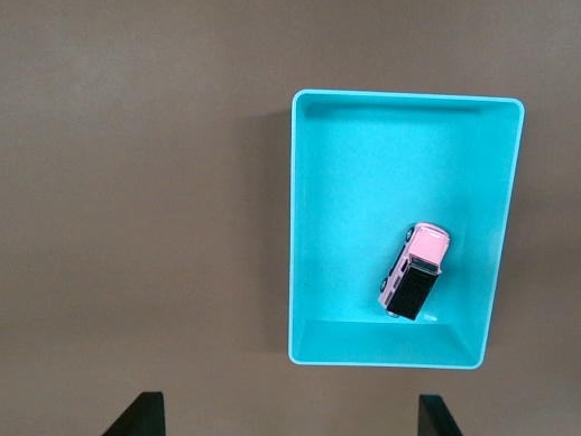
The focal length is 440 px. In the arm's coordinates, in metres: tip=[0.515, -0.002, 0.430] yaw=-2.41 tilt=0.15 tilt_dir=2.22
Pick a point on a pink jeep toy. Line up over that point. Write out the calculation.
Pink jeep toy: pixel (405, 290)
Where the gripper would land: (316, 206)
Gap right in the image: about 0.112 m
Gap up in the image: about -0.102 m
Image right, in the arm's axes = (cos(yaw), sin(yaw)) = (cos(-2.41), sin(-2.41)) = (-0.744, -0.668)
Image up, in the arm's axes = (-sin(yaw), cos(yaw)) = (0.668, -0.744)
Move = gap right * image right + gap up * image up = 0.112 * (-0.744, -0.668) + (-0.102) * (0.668, -0.744) = (-0.151, 0.001) m
New position = tip + move = (0.515, -0.002) + (-0.151, 0.001) = (0.364, -0.001) m
Length of the move = sqrt((-0.151)^2 + 0.001^2) = 0.151 m
Lined up already (within 0.02 m)? 0.151 >= 0.02, so no
